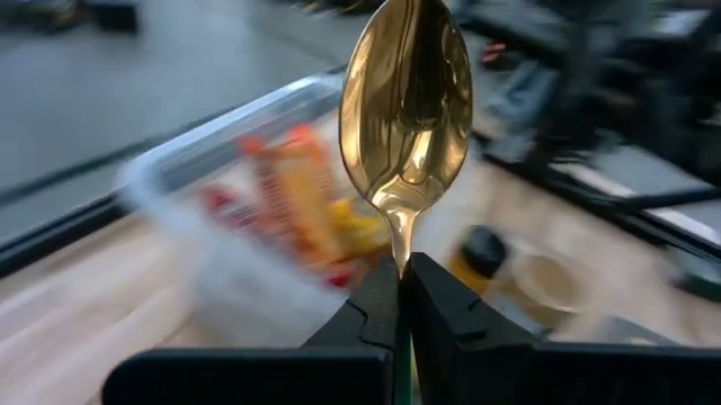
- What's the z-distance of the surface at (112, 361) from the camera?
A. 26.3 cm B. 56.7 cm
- A
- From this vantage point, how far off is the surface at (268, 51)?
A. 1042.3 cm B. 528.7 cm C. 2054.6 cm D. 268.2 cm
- D
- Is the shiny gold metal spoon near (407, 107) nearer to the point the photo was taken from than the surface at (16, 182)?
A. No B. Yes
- B
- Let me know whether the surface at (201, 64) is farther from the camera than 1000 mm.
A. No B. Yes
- B
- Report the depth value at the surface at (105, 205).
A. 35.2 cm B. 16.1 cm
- A
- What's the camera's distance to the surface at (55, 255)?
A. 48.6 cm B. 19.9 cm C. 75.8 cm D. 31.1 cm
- D
